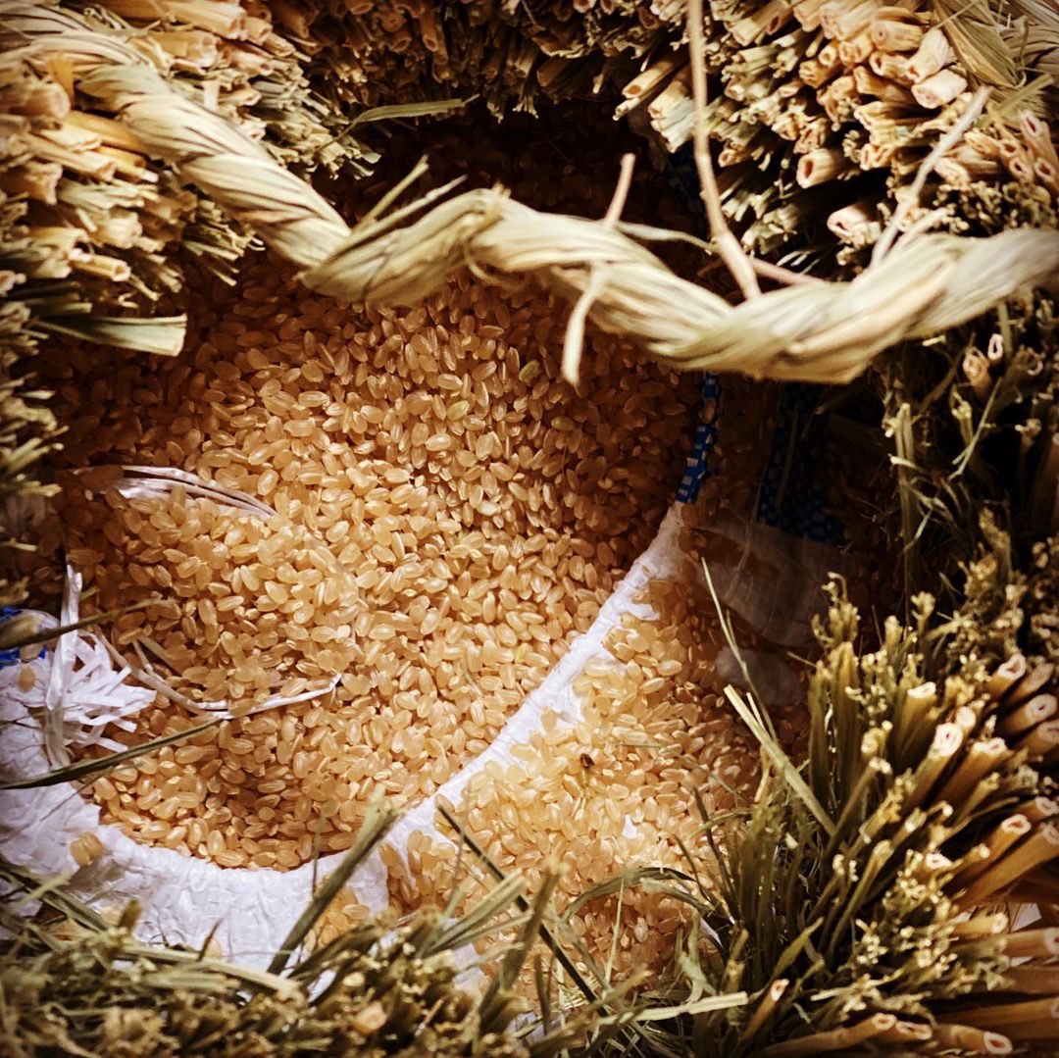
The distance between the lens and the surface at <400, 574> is 16.9 in.
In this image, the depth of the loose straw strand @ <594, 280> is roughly 11.5 in.
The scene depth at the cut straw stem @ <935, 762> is 12.3 in.
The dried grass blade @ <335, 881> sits 11.9 in from the camera.
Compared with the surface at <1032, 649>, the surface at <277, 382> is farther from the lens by 3.9 in.
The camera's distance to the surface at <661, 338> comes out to 11.7 in.
